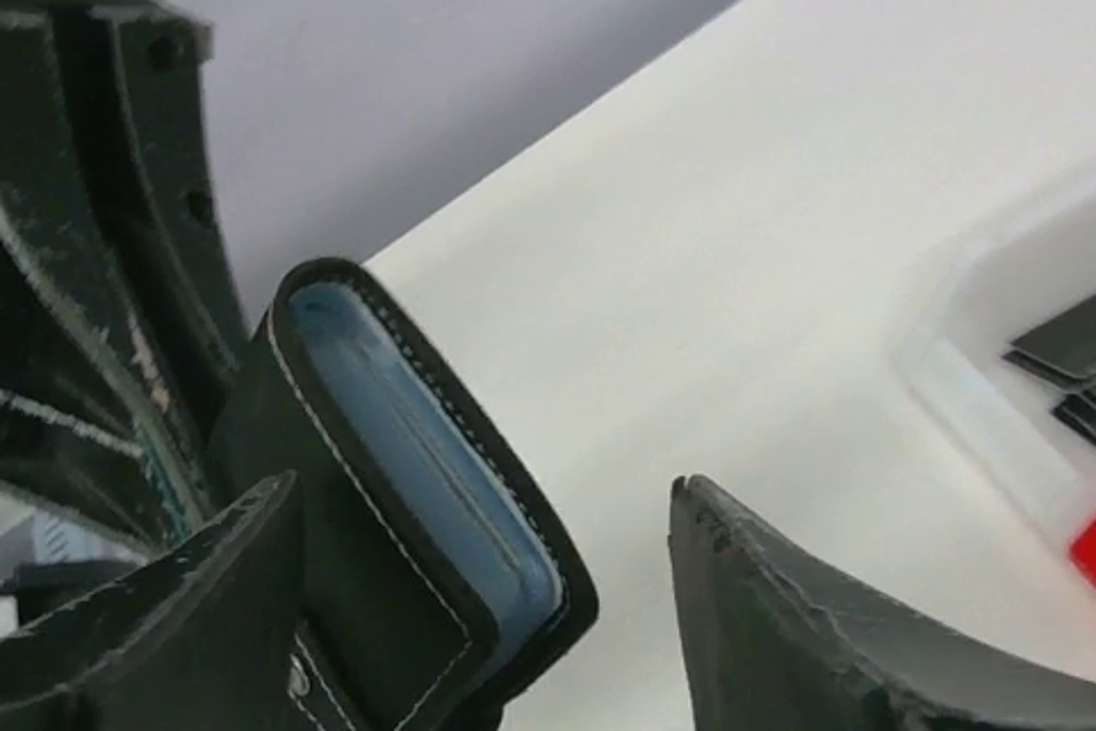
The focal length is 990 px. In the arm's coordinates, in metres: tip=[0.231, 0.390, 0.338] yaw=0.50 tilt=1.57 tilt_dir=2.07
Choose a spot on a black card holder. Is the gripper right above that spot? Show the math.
Black card holder: pixel (450, 590)
Where the gripper would land: (485, 494)
Error right in the picture: about -0.006 m
Error up in the picture: about -0.015 m
Picture right, in the arm's axes = (cos(yaw), sin(yaw)) = (cos(0.50), sin(0.50)) = (0.878, 0.479)
Picture up, in the arm's axes = (-sin(yaw), cos(yaw)) = (-0.479, 0.878)
Move = error right * picture right + error up * picture up = -0.006 * (0.878, 0.479) + (-0.015) * (-0.479, 0.878) = (0.002, -0.016) m
New position = tip + move = (0.231, 0.390) + (0.002, -0.016) = (0.233, 0.374) m
Distance to move = sqrt(0.002^2 + (-0.016)^2) = 0.016 m
Lined up (within 0.02 m)? 0.016 < 0.02, so yes
